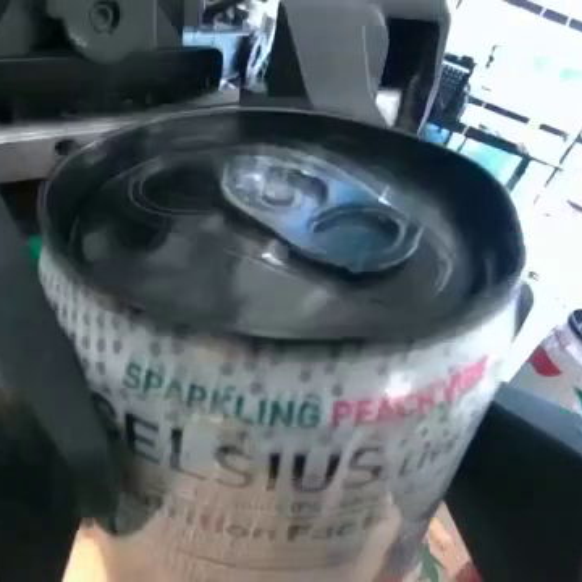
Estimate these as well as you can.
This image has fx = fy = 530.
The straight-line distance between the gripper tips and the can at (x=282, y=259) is 1.9 inches.
